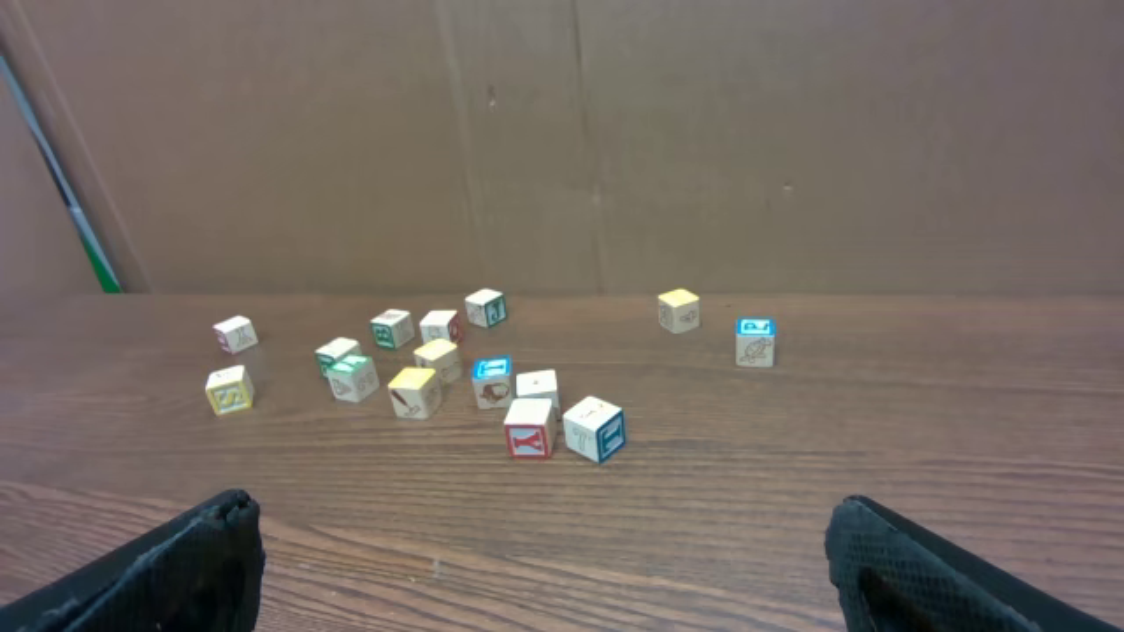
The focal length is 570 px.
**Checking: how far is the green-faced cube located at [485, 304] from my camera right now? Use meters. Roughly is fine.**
0.60 meters

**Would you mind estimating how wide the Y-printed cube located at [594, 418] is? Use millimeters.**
47 millimeters

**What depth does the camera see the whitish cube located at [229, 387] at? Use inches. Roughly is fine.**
20 inches

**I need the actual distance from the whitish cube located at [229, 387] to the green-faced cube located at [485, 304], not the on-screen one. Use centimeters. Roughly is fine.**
25 centimeters

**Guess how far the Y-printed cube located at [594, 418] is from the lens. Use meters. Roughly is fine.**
0.38 meters

